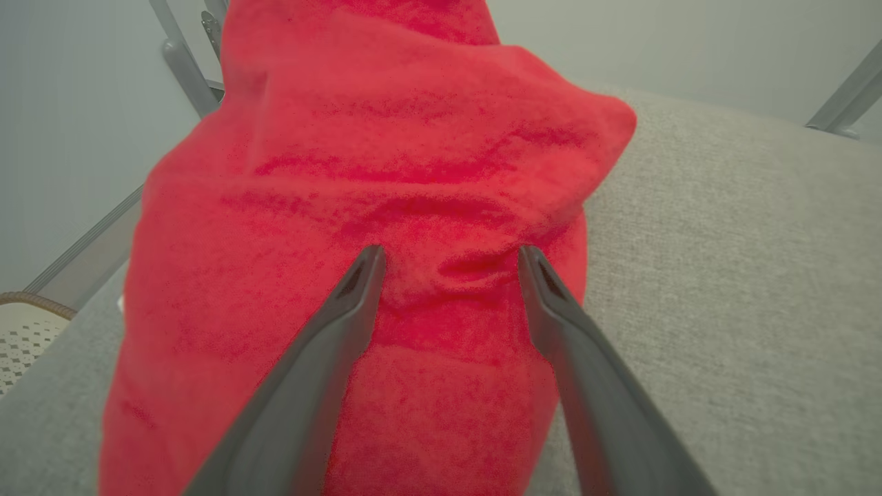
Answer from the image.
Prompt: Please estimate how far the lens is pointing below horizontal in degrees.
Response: 50

